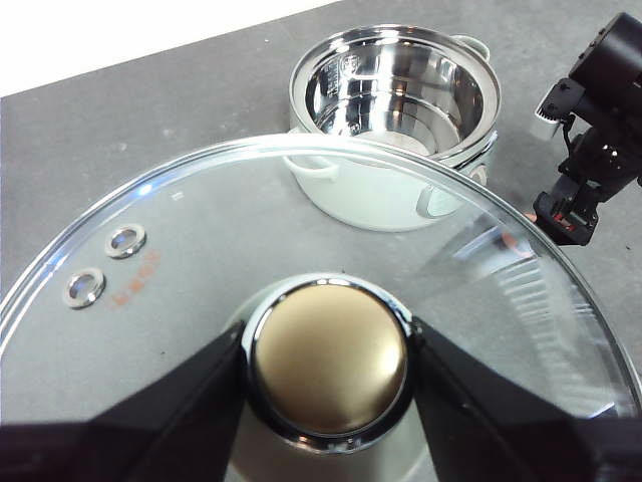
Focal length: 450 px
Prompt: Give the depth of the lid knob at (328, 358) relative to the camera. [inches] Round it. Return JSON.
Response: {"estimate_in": 4}

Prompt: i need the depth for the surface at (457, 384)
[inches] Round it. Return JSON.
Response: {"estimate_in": 4}

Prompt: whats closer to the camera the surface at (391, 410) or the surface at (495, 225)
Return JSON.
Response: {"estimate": "surface at (391, 410)"}

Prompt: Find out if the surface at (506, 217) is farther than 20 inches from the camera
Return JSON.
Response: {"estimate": false}

